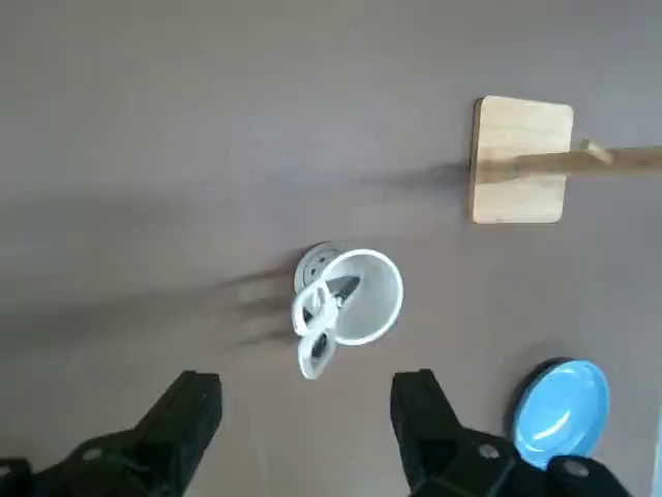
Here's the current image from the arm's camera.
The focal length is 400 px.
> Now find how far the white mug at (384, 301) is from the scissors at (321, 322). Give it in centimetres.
10.1
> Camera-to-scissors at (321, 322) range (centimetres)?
34.9
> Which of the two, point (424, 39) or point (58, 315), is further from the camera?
point (424, 39)
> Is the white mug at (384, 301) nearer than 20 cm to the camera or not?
No.
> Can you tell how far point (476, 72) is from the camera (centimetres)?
49.6
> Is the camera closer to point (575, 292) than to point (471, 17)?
No.
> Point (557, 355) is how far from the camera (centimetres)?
63.4
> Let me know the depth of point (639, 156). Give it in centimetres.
38.4
